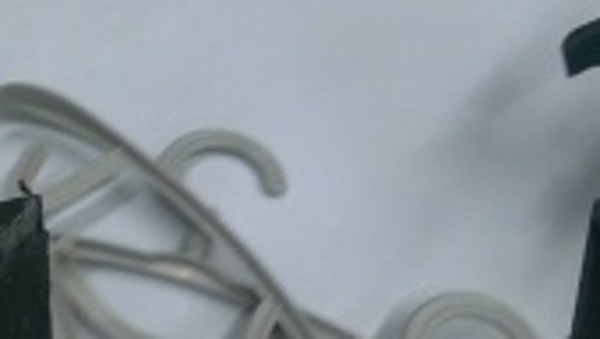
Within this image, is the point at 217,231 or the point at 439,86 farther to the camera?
the point at 439,86

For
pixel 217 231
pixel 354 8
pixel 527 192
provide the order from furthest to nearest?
pixel 354 8 > pixel 527 192 > pixel 217 231

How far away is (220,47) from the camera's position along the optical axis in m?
0.46

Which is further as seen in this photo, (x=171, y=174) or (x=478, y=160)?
(x=478, y=160)

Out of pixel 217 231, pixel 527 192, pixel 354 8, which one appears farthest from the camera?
pixel 354 8

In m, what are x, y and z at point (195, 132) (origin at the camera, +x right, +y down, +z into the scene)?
(-0.056, -0.019, 0.407)

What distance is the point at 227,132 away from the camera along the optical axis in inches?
16.18

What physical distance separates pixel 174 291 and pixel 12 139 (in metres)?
0.12

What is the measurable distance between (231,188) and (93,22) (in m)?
0.15

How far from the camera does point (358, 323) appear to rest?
35.5cm

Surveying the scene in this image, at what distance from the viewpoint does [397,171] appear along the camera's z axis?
1.385 feet

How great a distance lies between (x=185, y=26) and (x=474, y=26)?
19.1cm

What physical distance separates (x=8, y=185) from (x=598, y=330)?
1.067 feet

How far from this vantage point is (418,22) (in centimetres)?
51.0

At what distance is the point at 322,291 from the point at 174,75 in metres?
0.16

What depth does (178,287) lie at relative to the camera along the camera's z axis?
0.35 m

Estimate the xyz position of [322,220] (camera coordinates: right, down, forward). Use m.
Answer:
(0.011, 0.026, 0.390)

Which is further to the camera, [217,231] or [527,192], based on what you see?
[527,192]

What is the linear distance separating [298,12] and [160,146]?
0.483 feet

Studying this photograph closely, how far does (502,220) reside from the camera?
0.41 metres

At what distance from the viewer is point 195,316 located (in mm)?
341

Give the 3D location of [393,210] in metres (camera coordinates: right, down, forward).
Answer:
(0.048, 0.021, 0.403)

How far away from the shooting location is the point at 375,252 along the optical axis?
38.3cm
